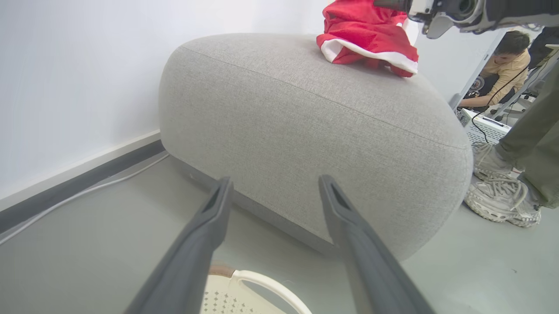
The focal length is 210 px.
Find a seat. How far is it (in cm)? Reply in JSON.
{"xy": [305, 131], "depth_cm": 30.3}
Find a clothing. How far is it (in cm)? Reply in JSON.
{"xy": [367, 34], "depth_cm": 33.6}
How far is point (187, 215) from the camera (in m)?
0.48
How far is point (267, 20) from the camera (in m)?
0.82
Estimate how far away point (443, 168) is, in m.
0.27
